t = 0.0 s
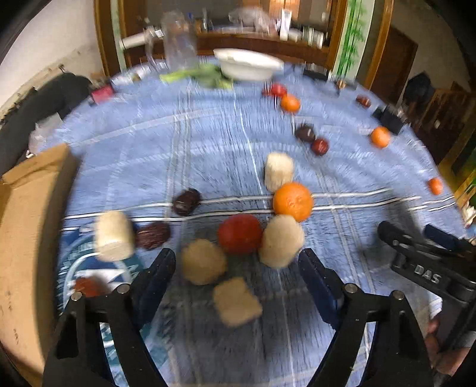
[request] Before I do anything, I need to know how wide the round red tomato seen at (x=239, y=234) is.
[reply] 3.1 cm
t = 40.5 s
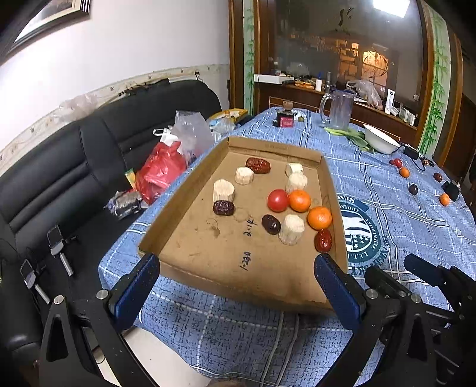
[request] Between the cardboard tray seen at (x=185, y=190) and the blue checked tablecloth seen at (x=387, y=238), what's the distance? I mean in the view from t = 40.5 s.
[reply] 31.8 cm
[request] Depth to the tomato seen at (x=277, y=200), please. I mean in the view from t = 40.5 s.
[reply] 23.7 cm
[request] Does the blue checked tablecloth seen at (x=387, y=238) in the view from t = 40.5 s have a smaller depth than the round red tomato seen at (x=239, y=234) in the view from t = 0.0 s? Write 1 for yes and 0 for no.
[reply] 0
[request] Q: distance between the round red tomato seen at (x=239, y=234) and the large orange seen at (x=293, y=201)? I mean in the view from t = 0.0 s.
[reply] 4.9 cm
